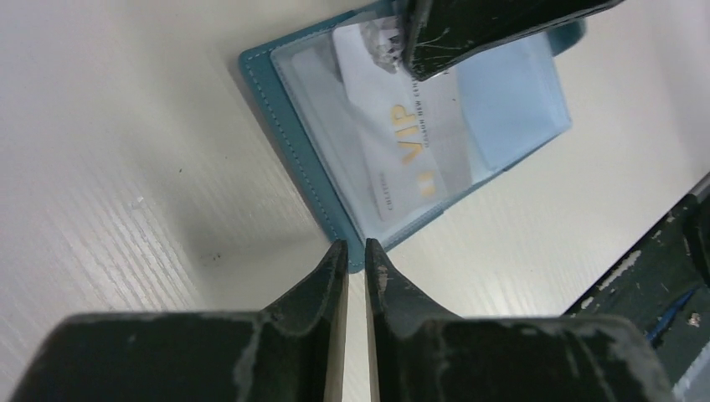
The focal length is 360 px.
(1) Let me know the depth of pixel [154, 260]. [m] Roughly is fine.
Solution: 0.14
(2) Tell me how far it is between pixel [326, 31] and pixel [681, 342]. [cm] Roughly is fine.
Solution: 33
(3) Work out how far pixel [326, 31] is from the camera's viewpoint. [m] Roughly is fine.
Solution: 0.15
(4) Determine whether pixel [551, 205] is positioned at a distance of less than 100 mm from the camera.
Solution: No.
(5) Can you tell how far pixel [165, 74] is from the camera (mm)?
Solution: 135
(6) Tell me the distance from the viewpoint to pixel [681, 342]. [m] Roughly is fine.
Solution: 0.27
